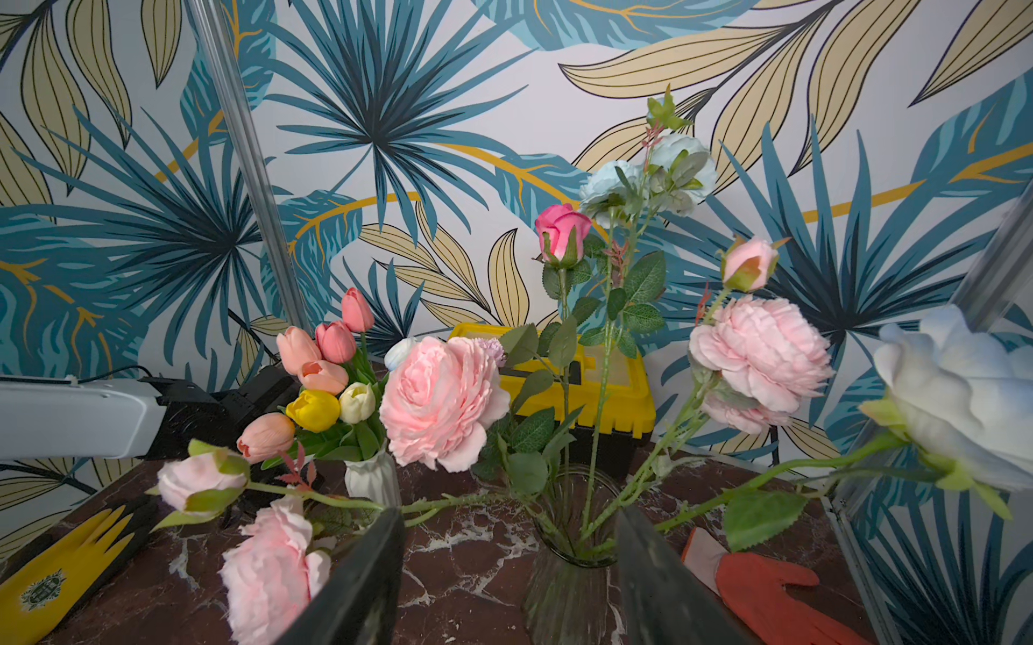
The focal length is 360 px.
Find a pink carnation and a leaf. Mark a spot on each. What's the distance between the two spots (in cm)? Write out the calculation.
Pink carnation: at (446, 397), depth ≈ 19.4 cm
Leaf: at (762, 514), depth ≈ 20.7 cm
Difference in the image plane ≈ 19.0 cm
Depth difference = 20.7 - 19.4 = 1.3 cm
Total distance = √(difference in the image plane² + depth difference²) = √(19.0² + 1.3²) = 19.0 cm
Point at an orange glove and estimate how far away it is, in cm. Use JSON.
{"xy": [755, 579], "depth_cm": 49.8}
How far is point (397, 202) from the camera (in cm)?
71.7
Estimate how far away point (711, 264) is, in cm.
57.6
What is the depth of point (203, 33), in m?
0.649
